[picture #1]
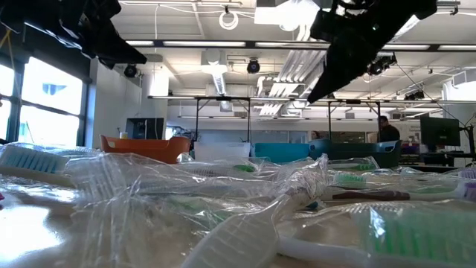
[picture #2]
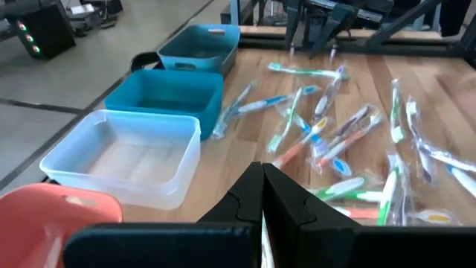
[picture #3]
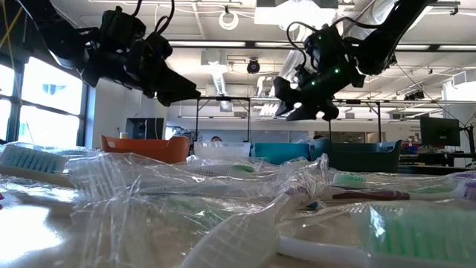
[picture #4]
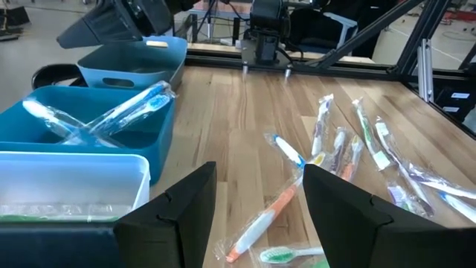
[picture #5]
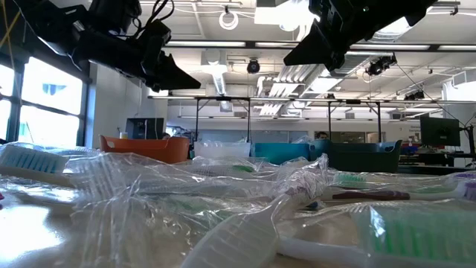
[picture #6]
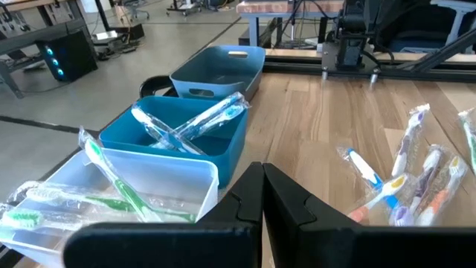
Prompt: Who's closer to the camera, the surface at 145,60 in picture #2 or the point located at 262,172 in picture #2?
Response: the point located at 262,172 in picture #2

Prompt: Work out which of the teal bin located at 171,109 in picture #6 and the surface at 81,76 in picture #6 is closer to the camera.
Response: the teal bin located at 171,109 in picture #6

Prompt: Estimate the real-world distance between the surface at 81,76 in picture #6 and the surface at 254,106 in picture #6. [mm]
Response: approx. 3465 millimetres

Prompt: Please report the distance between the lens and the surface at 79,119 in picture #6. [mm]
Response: approx. 2240 millimetres

